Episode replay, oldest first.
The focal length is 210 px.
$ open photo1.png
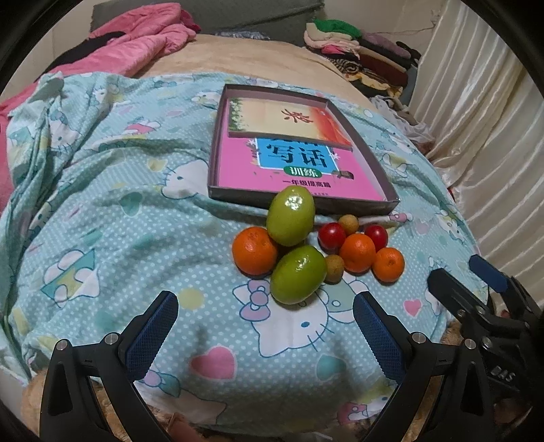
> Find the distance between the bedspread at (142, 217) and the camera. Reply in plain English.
The camera sees the bedspread at (142, 217) at a depth of 6.9 in.
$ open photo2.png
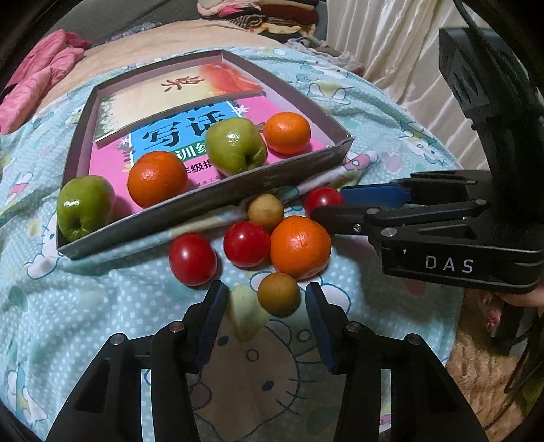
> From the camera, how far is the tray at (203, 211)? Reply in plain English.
Relative to the camera, the tray at (203, 211) sits at a depth of 4.9 in.
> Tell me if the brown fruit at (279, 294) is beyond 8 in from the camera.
no
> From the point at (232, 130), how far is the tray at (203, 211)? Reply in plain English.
The vector from the point at (232, 130) to the tray at (203, 211) has a length of 2.1 in.
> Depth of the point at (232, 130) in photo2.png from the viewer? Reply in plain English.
Along the camera's viewing axis, the point at (232, 130) in photo2.png is 4.7 in out.
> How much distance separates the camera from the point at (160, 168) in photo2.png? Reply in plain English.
The point at (160, 168) in photo2.png lies at roughly 4.2 in from the camera.
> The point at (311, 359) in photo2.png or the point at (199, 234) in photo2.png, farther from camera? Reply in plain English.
Of the point at (311, 359) in photo2.png and the point at (199, 234) in photo2.png, the one sitting further away is the point at (199, 234) in photo2.png.
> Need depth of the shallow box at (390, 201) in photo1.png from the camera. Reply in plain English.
From the lens, the shallow box at (390, 201) in photo1.png is about 8.6 in away.
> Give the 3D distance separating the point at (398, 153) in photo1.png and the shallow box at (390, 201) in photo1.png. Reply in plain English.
A straight line from the point at (398, 153) in photo1.png to the shallow box at (390, 201) in photo1.png would be 10.0 in long.
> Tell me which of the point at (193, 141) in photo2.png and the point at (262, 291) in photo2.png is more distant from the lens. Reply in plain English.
Of the point at (193, 141) in photo2.png and the point at (262, 291) in photo2.png, the more distant from the viewpoint is the point at (193, 141) in photo2.png.
